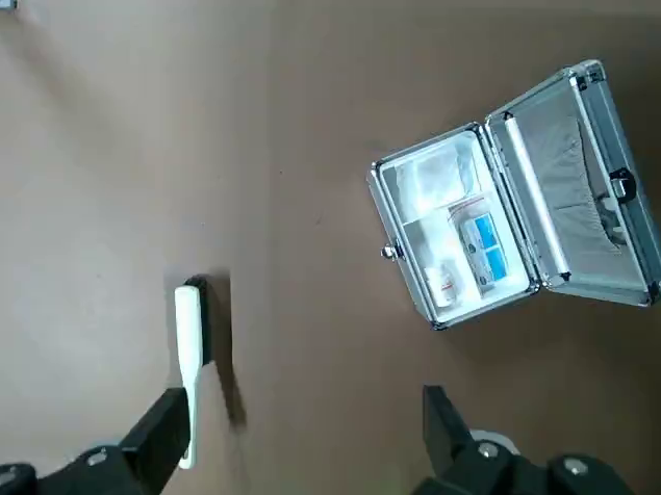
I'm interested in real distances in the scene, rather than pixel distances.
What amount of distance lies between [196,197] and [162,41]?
0.26 meters

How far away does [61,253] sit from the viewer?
672 mm

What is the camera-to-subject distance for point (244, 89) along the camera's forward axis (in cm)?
65.4

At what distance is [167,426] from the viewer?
0.12 m

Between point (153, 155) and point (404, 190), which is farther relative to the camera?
point (153, 155)

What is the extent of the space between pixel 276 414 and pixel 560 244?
0.52 metres

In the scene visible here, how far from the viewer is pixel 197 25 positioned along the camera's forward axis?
25.55 inches

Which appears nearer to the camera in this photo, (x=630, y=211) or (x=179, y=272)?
(x=630, y=211)

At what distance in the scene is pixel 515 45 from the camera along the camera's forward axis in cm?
64.6

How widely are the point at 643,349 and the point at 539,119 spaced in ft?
1.56

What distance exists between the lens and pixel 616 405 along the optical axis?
68.0 centimetres

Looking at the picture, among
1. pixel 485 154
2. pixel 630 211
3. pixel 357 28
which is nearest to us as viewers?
pixel 630 211

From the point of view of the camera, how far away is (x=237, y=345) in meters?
0.68

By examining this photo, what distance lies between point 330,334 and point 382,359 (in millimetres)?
98

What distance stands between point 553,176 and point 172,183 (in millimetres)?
563

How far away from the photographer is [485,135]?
0.54 meters

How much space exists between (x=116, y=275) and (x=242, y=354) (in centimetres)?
25.0

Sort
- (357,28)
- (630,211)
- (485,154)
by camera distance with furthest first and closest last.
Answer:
(357,28) > (485,154) > (630,211)

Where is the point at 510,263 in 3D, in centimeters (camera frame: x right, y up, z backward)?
(25.7, -2.3, -57.2)

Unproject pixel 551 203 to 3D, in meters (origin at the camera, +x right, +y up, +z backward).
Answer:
(0.286, 0.057, -0.520)

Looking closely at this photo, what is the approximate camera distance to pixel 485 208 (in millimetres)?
572

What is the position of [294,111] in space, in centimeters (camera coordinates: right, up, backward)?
(-5.9, 22.1, -65.6)

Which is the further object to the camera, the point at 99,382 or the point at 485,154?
the point at 99,382
